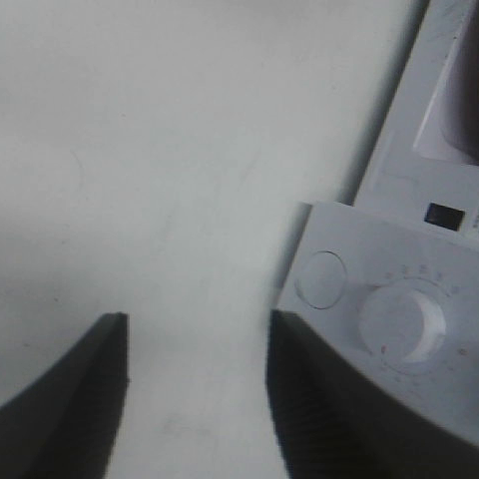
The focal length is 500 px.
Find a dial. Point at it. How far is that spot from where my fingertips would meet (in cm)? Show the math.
Where the fingertips would meet: pixel (198, 350), depth ≈ 12.0 cm
Dial: pixel (403, 323), depth ≈ 24.2 cm
Forward = object depth − fingertip depth = 24.2 − 12.0 = 12.2 cm
Right of the fingertips ≈ 9.9 cm
Down from the fingertips ≈ 1.8 cm
Total distance = √(forward² + right² + down²) = √(12.2² + 9.9² + 1.8²) = 15.8 cm
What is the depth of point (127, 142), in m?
0.270
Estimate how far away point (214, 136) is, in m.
0.295
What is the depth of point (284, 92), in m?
0.312
